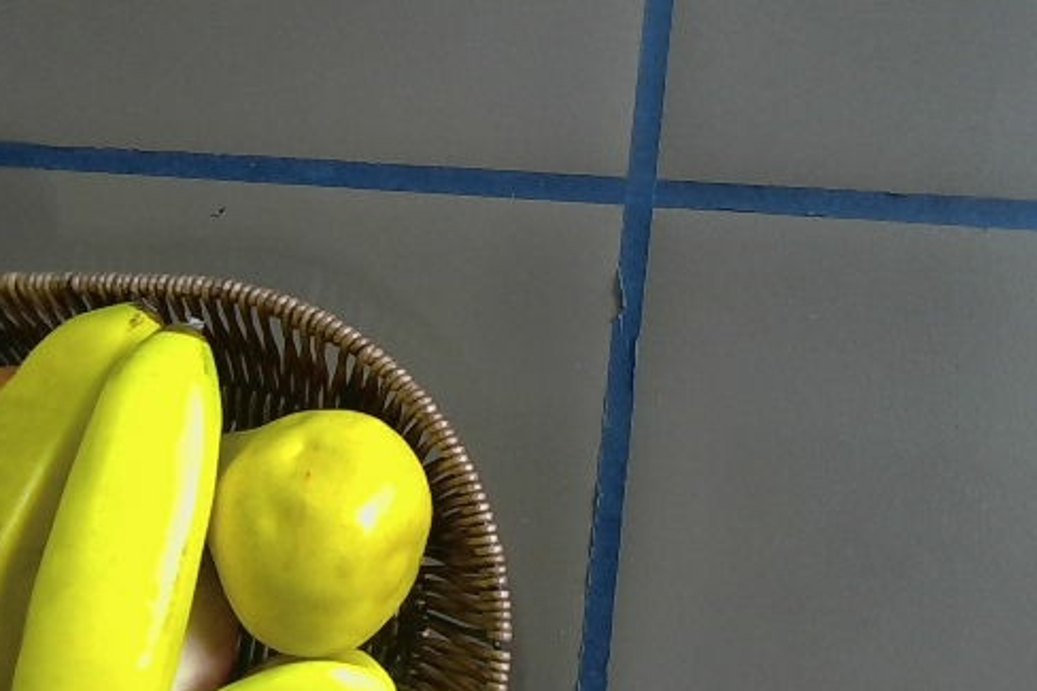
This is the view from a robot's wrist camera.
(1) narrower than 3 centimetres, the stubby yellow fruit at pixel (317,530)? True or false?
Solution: false
